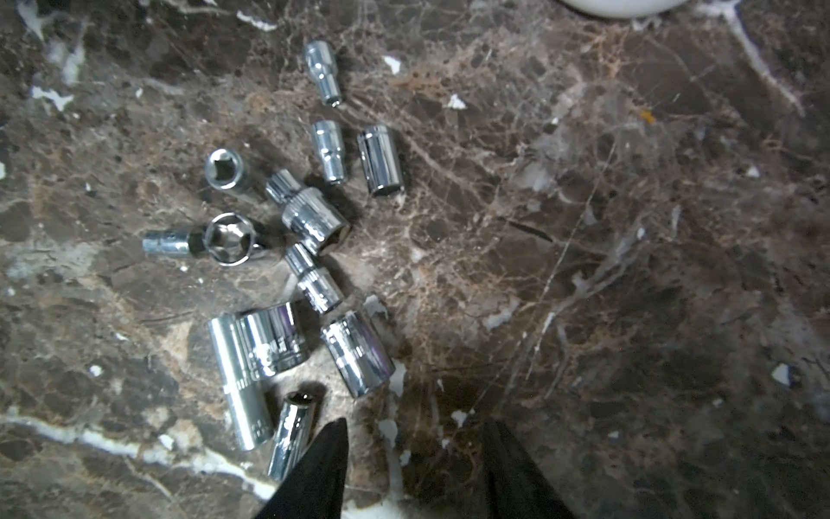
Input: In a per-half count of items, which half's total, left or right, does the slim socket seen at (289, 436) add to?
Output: left
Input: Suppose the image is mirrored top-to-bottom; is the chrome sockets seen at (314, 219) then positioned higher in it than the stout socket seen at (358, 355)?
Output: no
